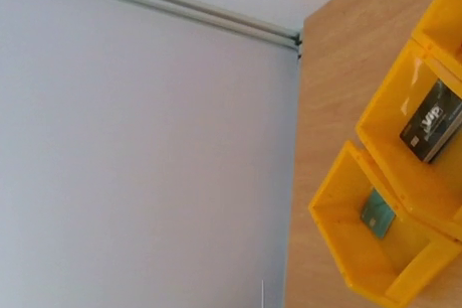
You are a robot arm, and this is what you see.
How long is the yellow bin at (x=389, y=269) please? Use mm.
181
